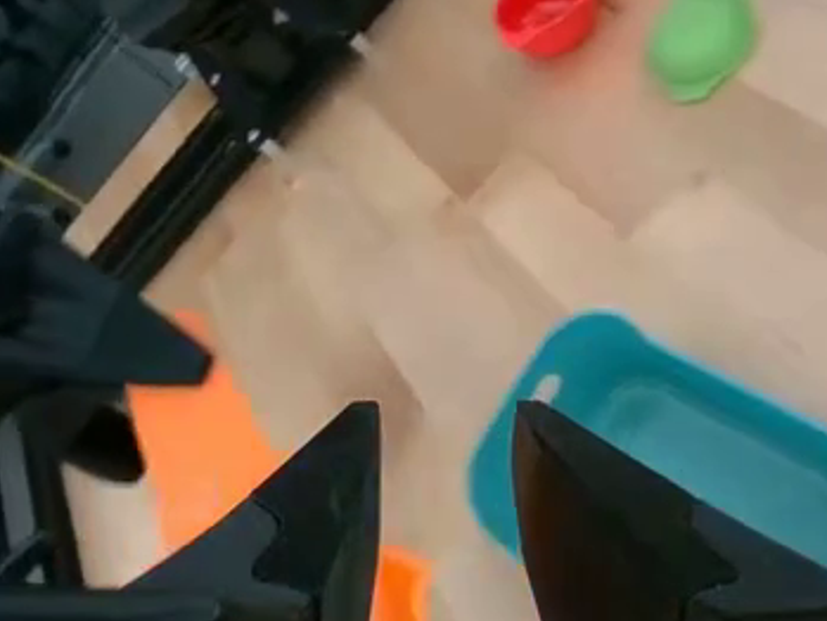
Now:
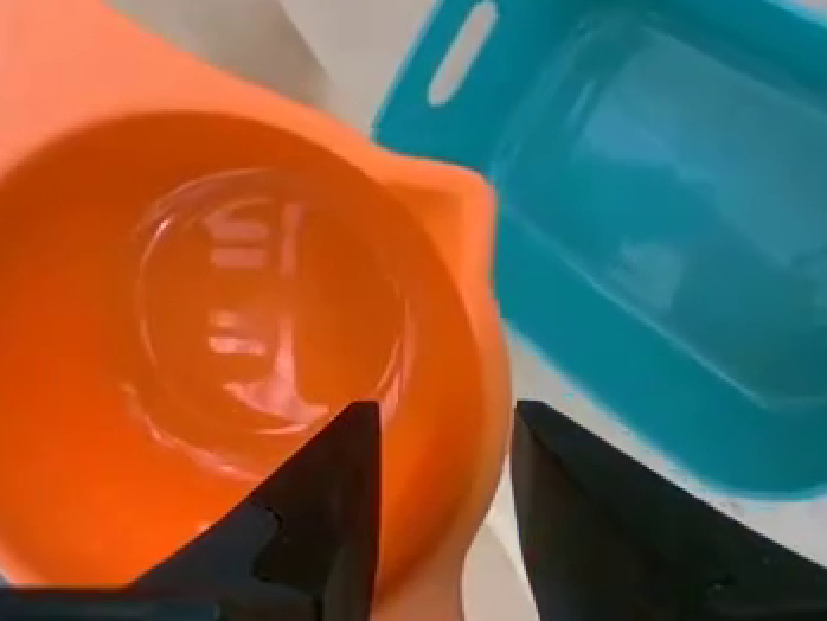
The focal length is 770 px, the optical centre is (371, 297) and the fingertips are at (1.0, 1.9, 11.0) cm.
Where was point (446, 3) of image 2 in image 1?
[528, 375]
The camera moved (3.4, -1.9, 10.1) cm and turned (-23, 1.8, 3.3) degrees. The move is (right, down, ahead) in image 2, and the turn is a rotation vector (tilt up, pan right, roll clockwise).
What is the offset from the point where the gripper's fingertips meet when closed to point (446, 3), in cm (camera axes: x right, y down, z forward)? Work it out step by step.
Same point in image 1: (528, 375)
Lens distortion: small
With the camera's turn undone = (528, 375) rotated by (23, -1.8, -3.3) degrees = (504, 50)
Disparity in x = 504 - 446 = 58 px
Pixels from centre = 504 - 371 = 133 px
Depth = (focal length * move right - pixels from centre * move ahead) / disparity = (770 * 3.4 - 133 * 10.1) / 58 = (2618 - 1343.3) / 58 = 1274.7 / 58 = 22.0 cm
Right of the camera = (x - centre x) * depth / focal length = (446 - 371) * 22.0 / 770 = 2.1 cm
Down from the camera = (y - centre y) * depth / focal length = (3 - 297) * 22.0 / 770 = -8.4 cm
Offset = (right, down, depth) - fingertips = (2.1, -8.4, 22.0) - (1.0, 1.9, 11.0) = (1.1, -10.3, 11.0) cm
Between the fingers? no
